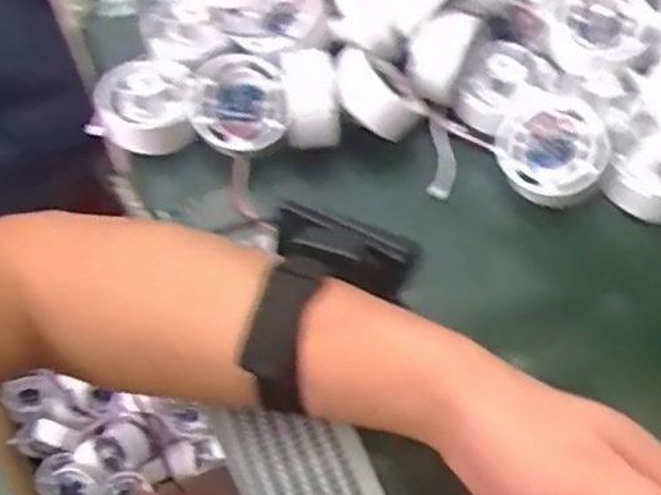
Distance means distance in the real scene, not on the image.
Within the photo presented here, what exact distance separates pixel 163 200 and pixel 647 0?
0.320 meters

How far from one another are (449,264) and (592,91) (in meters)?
0.140

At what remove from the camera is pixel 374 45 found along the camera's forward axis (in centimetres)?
48.2

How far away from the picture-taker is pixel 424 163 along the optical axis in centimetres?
45.8

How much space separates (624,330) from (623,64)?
16.3 centimetres

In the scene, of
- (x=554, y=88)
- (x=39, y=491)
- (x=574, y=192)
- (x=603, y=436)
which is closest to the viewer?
(x=603, y=436)

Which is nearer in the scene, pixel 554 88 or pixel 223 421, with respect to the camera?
pixel 223 421

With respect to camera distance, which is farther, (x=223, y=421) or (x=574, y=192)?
(x=574, y=192)

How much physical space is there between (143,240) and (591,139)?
0.244m

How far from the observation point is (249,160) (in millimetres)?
461

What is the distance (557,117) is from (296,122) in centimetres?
14.6

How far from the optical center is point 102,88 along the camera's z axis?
0.479 meters

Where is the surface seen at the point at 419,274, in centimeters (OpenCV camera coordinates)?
(4.7, 1.4, 42.0)

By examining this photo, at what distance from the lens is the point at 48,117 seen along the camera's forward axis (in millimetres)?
890

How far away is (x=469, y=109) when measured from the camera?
1.554ft

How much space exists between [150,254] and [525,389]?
0.574ft

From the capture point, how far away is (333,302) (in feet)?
1.125

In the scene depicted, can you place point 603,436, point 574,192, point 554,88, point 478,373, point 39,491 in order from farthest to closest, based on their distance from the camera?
point 39,491, point 554,88, point 574,192, point 478,373, point 603,436

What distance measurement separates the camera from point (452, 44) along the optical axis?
45.3cm

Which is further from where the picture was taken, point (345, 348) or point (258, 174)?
point (258, 174)

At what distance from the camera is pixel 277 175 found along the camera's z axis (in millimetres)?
464

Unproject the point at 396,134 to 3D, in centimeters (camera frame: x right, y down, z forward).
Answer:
(3.8, -6.5, 45.9)

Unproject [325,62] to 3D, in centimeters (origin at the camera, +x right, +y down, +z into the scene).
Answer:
(-0.3, -10.4, 44.6)
